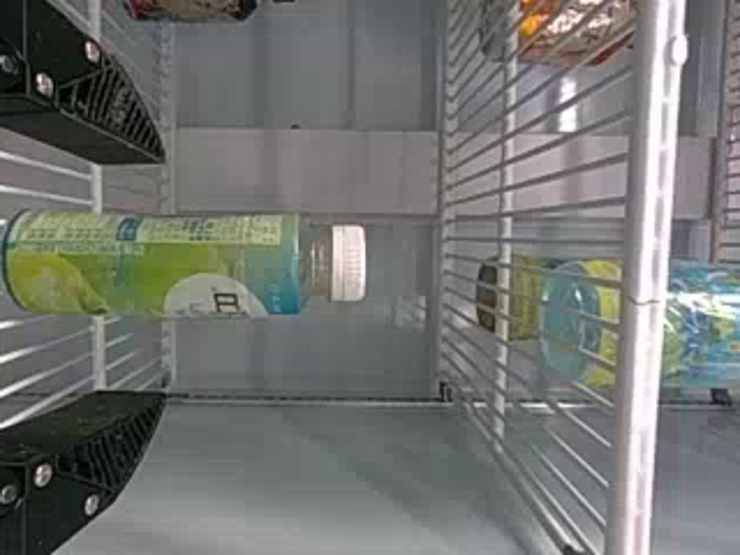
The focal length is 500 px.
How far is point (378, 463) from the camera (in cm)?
36.9
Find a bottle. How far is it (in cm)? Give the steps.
Pixel: (225, 267)
Edge pixels: (3, 262), (364, 269)
Apparent span = √((364 − 3)² + (269 − 262)²) = 361 px
True span ≈ 17.7 cm
Depth = focal length × true span / apparent span = 500 × 17.7 / 361 = 24.5 cm
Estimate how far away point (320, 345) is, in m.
0.529
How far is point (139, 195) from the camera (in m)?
0.497
